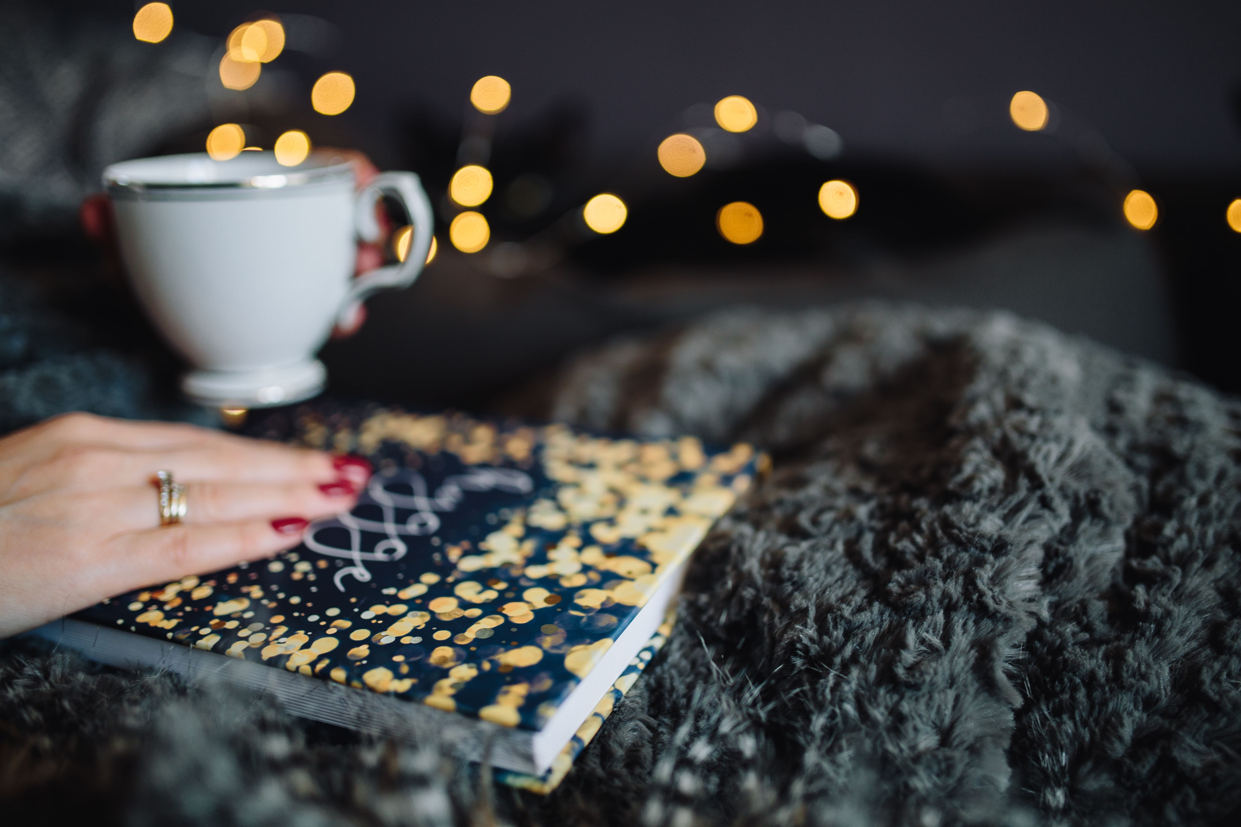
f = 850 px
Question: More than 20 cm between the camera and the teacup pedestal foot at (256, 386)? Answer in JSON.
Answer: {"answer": true}

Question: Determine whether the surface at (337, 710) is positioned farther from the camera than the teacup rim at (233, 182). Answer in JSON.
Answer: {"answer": false}

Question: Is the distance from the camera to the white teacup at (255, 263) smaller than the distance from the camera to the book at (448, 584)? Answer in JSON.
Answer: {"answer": false}

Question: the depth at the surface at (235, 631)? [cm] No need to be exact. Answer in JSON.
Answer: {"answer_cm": 23}

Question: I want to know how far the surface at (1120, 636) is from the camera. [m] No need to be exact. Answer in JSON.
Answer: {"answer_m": 0.22}

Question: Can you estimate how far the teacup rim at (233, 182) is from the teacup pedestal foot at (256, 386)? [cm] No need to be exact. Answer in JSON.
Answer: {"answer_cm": 8}

